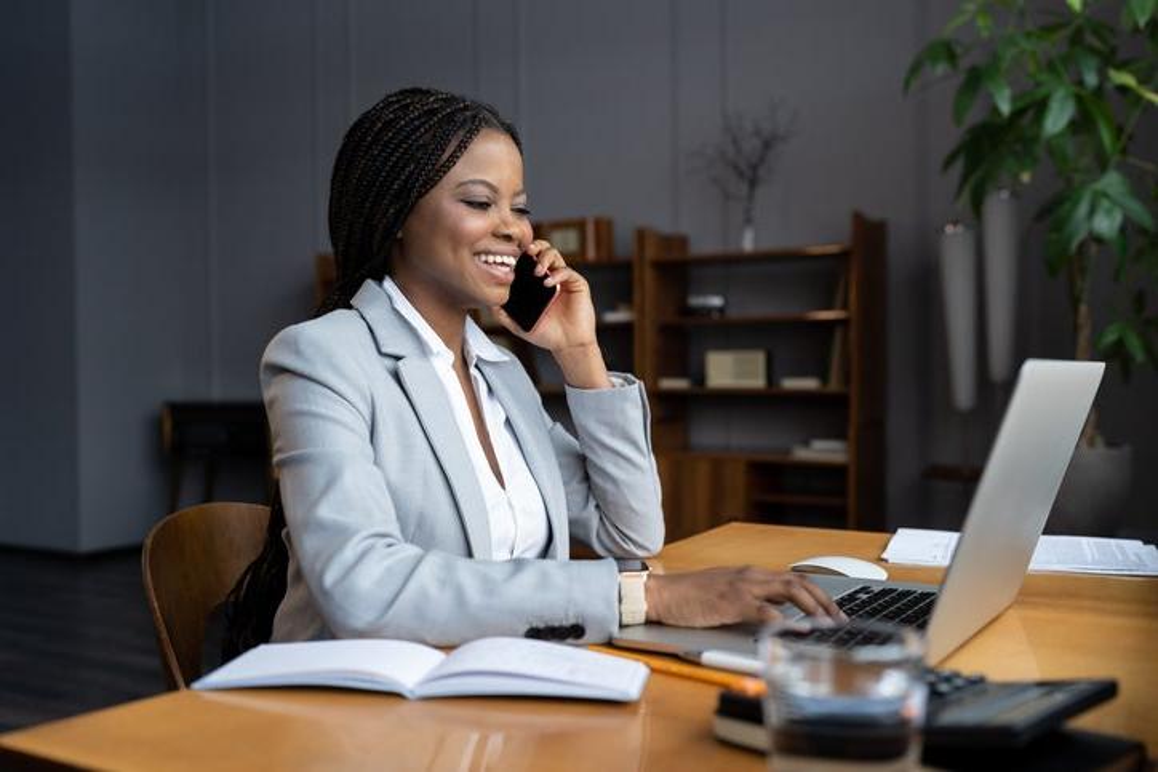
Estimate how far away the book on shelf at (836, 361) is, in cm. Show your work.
Opposite edges: (838, 325), (836, 389)
Actual size ≈ 28.8 cm
Apparent size = √((838 - 836)² + (389 - 325)²) = 64 px
Focal length ≈ 1150 px
Depth = focal length · actual size / apparent size = 1150 · 28.8 / 64 = 517.5 cm
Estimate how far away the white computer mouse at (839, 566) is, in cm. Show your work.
Opposite edges: (790, 565), (888, 574)
Actual size ≈ 13.8 cm
Apparent size = √((888 - 790)² + (574 - 565)²) = 98 px
Depth = focal length · actual size / apparent size = 1150 · 13.8 / 98 = 161.9 cm
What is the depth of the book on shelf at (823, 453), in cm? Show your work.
Opposite edges: (790, 452), (848, 454)
Actual size ≈ 26.4 cm
Apparent size = √((848 - 790)² + (454 - 452)²) = 58 px
Depth = focal length · actual size / apparent size = 1150 · 26.4 / 58 = 523.4 cm
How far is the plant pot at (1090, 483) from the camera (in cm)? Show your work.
Opposite edges: (1107, 445), (1079, 534)
Actual size ≈ 31.9 cm
Apparent size = √((1107 - 1079)² + (534 - 445)²) = 93 px
Depth = focal length · actual size / apparent size = 1150 · 31.9 / 93 = 394.5 cm
